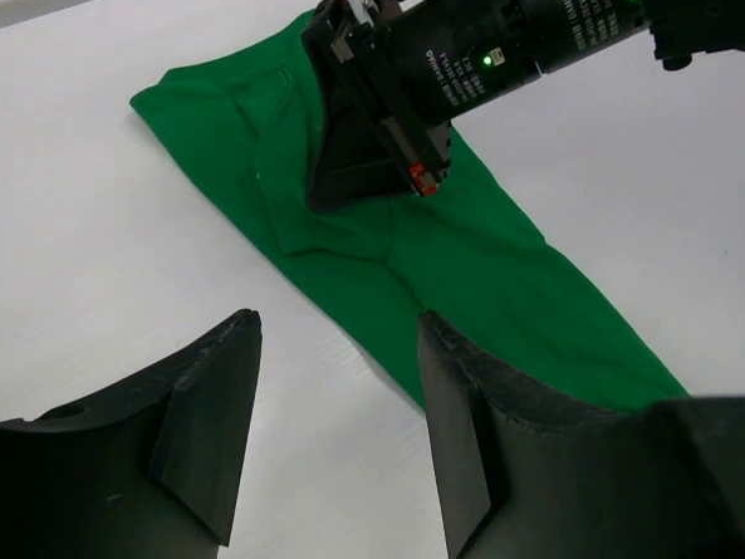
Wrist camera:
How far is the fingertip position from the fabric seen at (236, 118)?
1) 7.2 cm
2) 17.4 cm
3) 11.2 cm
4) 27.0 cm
4
